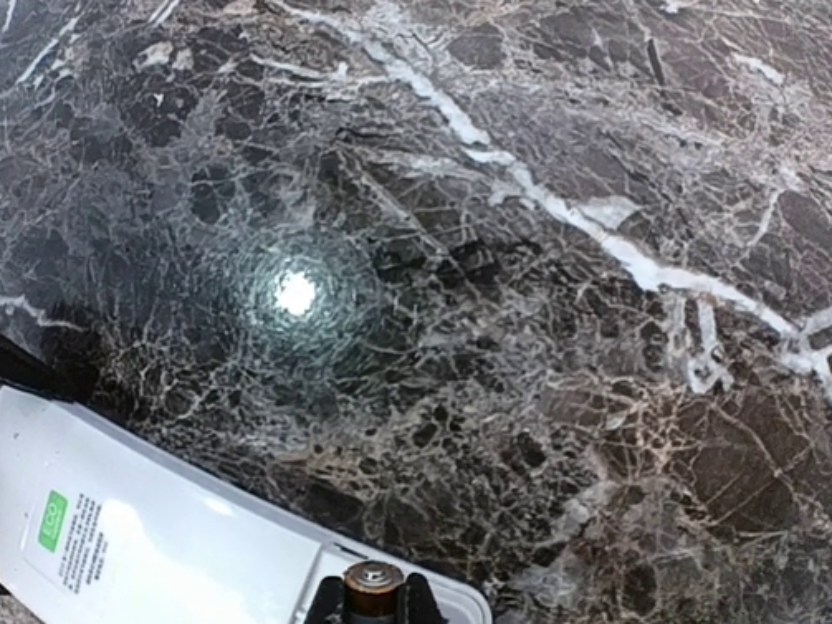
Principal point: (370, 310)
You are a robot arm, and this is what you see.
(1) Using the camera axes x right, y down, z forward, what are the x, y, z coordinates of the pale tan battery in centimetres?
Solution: (0.0, 4.2, 8.1)
